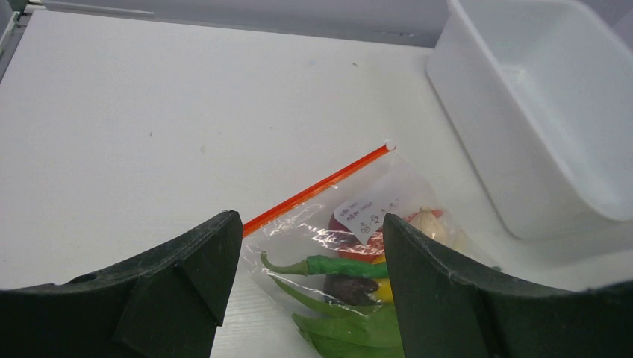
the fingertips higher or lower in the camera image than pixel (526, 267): higher
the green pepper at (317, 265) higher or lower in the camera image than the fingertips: lower
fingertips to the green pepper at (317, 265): 21.3 centimeters
